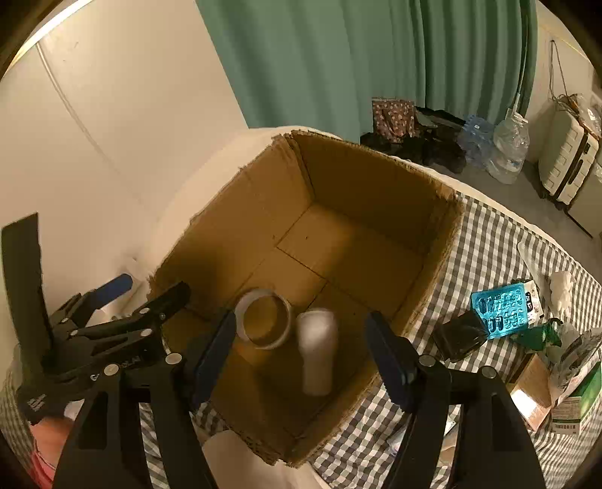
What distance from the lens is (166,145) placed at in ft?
1.233

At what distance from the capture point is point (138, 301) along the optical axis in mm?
362

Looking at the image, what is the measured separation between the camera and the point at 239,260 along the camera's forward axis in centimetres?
30.1

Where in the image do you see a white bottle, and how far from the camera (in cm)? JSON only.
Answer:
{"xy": [318, 348], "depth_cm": 25.4}

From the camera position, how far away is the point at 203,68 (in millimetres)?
334

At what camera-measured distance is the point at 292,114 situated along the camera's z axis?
2.185 feet

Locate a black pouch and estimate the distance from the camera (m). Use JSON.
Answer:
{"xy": [459, 339], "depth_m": 0.204}

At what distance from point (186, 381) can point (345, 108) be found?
3.348ft

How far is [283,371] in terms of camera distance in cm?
25.6

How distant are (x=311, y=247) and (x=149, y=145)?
372mm

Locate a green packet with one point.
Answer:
[538,335]

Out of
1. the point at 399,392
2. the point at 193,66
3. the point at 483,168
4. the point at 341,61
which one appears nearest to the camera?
the point at 399,392

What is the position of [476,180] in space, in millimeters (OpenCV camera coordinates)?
(987, -404, 993)

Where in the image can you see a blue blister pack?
[502,310]

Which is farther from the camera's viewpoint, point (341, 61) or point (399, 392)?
point (341, 61)

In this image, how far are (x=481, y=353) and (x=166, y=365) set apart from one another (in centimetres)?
32.1

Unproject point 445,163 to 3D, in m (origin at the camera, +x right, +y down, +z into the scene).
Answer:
(0.808, -0.497, 1.056)

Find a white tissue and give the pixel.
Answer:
(561, 292)

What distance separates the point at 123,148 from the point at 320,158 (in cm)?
36.6

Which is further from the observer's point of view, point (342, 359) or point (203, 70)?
point (203, 70)

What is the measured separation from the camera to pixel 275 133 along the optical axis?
1.533 ft

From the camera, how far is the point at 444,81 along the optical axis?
1099 millimetres

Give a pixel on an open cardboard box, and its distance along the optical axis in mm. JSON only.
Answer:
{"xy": [241, 211], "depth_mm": 267}
